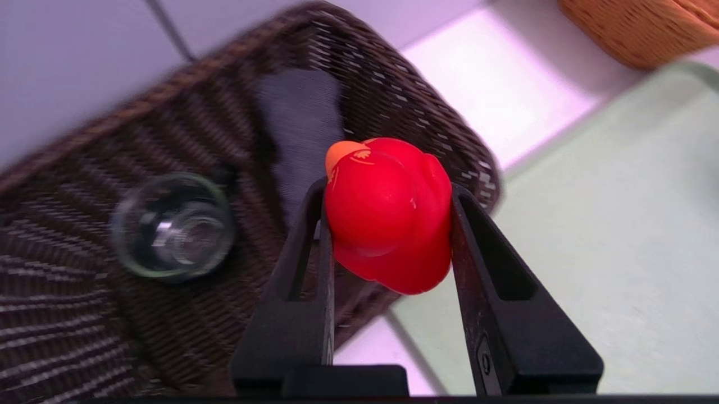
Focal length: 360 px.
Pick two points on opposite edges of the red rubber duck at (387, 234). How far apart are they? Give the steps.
Real size: about 4.8 cm
Endpoints: (386, 287), (389, 138)
Apparent size = sqrt((389 - 386)^2 + (287 - 138)^2) = 149 px
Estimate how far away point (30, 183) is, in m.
0.226
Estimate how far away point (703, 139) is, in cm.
32.7
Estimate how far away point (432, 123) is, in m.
0.228
